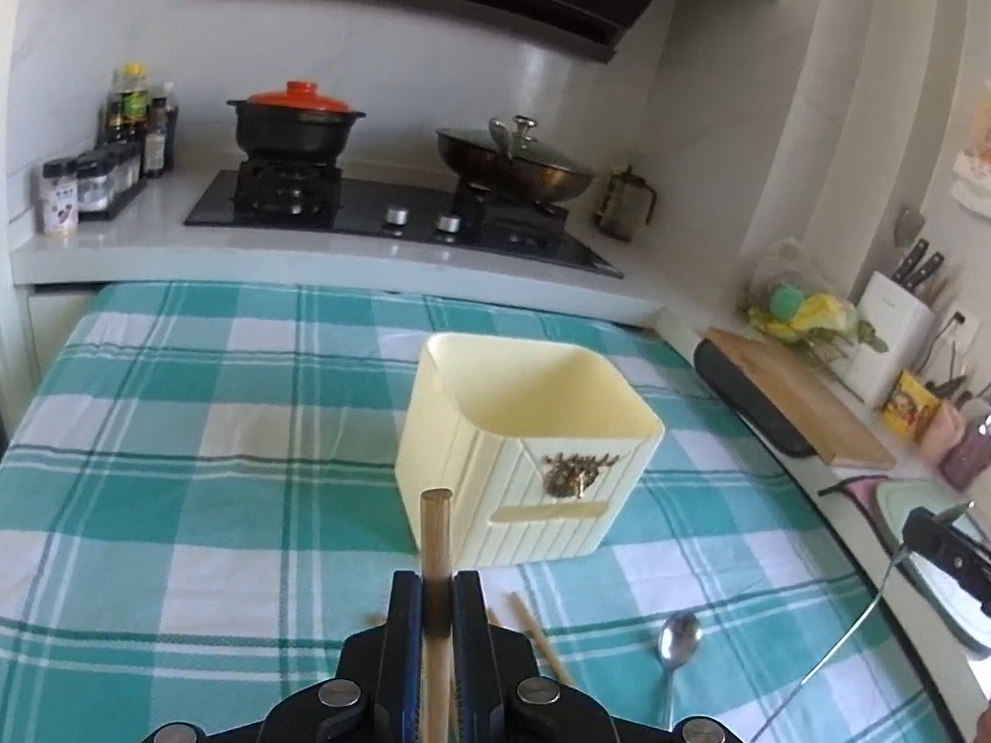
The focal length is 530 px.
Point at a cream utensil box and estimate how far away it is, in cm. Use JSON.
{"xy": [514, 458], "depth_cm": 32.0}
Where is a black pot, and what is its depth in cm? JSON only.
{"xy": [270, 132], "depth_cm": 74.1}
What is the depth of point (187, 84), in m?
0.869
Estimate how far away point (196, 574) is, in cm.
32.8
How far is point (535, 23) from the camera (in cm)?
86.6
